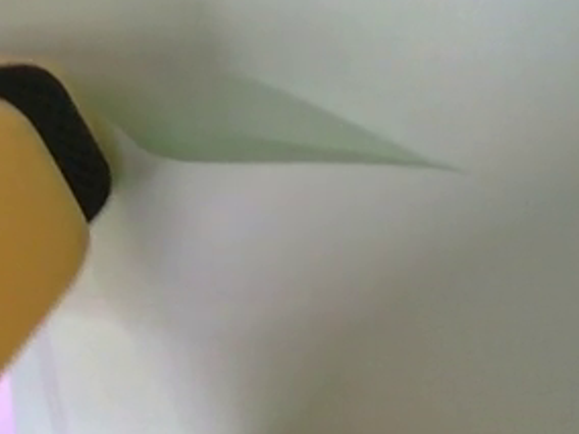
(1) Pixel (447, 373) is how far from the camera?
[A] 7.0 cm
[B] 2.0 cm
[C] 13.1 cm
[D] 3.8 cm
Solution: A
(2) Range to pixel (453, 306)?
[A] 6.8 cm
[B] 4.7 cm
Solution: A
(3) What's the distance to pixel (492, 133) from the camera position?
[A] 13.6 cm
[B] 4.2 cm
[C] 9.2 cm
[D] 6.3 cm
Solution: D
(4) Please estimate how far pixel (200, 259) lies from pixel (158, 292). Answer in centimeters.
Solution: 0.9 cm
